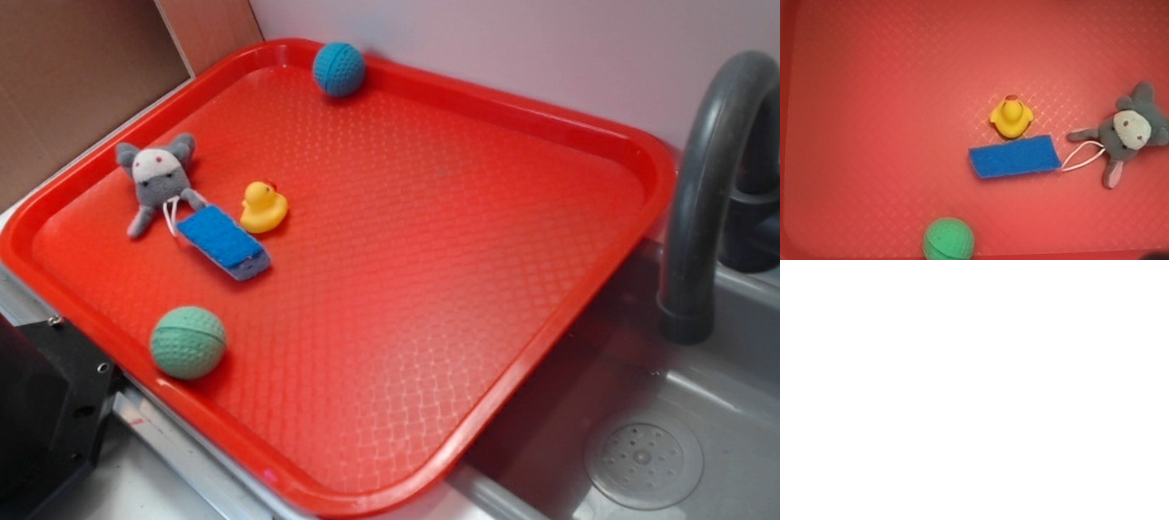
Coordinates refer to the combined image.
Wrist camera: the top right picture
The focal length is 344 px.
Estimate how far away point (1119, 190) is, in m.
0.30
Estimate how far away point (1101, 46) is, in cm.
31.6
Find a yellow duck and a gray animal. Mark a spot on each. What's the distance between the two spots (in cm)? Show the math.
Yellow duck: at (1010, 118), depth ≈ 28.6 cm
Gray animal: at (1131, 132), depth ≈ 26.7 cm
Gap across the image ≈ 9.5 cm
Depth gap = 28.6 - 26.7 = 1.9 cm
Straight-line distance = √(gap across the image² + depth gap²) = √(9.5² + 1.9²) = 9.7 cm
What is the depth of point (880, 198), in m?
0.30
